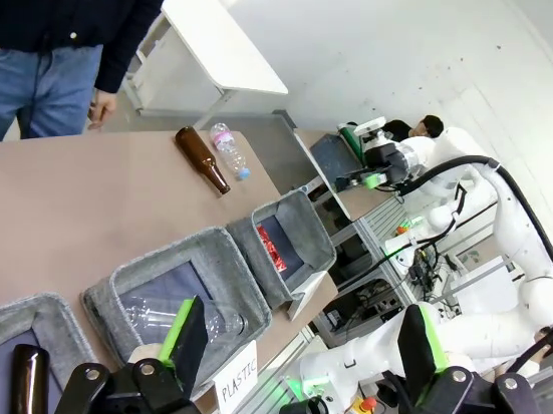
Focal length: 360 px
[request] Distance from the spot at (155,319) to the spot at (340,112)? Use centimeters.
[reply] 309.3 centimeters
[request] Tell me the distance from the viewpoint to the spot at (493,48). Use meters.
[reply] 2.490 meters
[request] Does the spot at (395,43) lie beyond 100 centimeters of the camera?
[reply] Yes
